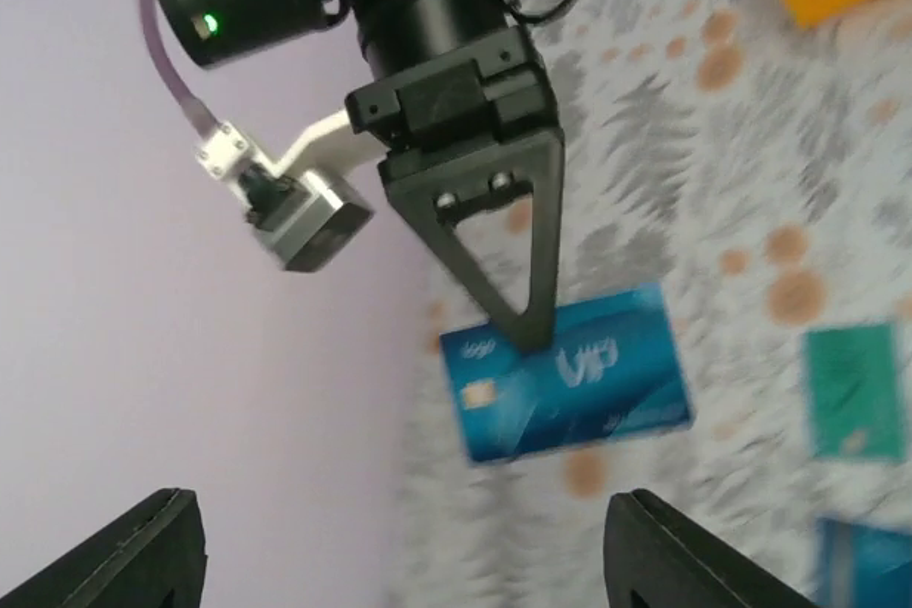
(1) Which way would a fan aimed from the blue plastic card at pixel x=868, y=556 at the pocketed blue card at pixel x=593, y=389 push the air, right or left as seen by the camera?
Solution: left
(2) With pixel x increasing to the right, is the blue plastic card at pixel x=868, y=556's x-coordinate minus the image centre's x positive or negative?
Solution: positive
(3) If the blue plastic card at pixel x=868, y=556 and the pocketed blue card at pixel x=593, y=389 were lined up directly in front of the lens without changing how far each is from it, which would stay fully visible, the blue plastic card at pixel x=868, y=556 or the pocketed blue card at pixel x=593, y=389?
Solution: the pocketed blue card
(4) If we cropped this photo down to only its right half, would the teal-green card at pixel x=850, y=354 still be in it?
Solution: yes
(5) Tracing a straight line with your finger from the pocketed blue card at pixel x=593, y=389 toward the teal-green card at pixel x=850, y=354, do you move right or left?
Solution: right
(6) A laser rangefinder at the camera fires one pulse that strikes both the pocketed blue card at pixel x=593, y=389 and the blue plastic card at pixel x=868, y=556. Does the reflection off the pocketed blue card at pixel x=593, y=389 come back earlier?
Solution: yes
